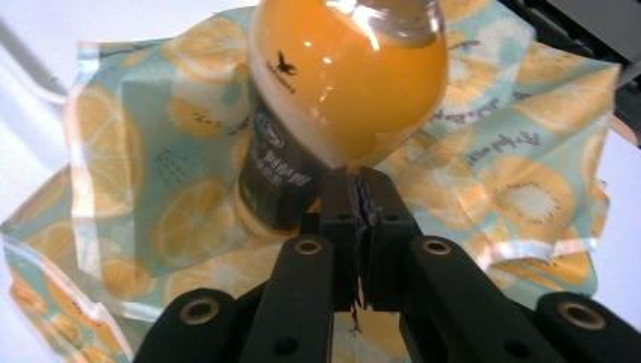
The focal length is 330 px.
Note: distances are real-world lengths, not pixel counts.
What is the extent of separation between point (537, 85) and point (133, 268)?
233mm

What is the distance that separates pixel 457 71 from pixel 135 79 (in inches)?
6.61

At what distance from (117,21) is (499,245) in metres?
0.268

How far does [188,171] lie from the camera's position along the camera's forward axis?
152mm

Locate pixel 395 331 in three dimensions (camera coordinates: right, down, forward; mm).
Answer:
(27, 53, 116)

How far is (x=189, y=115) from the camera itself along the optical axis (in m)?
0.133

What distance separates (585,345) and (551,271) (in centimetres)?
14.9

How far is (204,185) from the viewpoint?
16.5 cm

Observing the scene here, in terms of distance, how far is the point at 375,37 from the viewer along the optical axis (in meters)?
0.075

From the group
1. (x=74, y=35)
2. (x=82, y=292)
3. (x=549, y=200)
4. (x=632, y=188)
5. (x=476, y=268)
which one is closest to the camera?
(x=476, y=268)

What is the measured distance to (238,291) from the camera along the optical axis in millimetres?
120

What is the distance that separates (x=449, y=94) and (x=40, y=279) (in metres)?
0.212

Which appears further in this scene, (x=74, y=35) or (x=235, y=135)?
(x=74, y=35)

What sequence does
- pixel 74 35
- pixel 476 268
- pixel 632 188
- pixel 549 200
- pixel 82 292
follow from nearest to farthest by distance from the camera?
pixel 476 268 → pixel 82 292 → pixel 549 200 → pixel 74 35 → pixel 632 188

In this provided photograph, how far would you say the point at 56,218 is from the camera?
12.7 centimetres

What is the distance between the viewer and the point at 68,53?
0.203 m

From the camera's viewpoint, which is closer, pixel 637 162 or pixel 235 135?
pixel 235 135

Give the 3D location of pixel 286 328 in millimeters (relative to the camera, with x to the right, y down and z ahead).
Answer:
(-5, 23, 51)

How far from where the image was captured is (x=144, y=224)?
139 mm

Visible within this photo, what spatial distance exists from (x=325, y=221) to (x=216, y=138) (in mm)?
93

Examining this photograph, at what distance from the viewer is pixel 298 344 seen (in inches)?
1.90

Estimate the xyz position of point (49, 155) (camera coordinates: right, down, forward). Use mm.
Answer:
(-147, -14, 177)

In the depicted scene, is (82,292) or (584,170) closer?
(82,292)
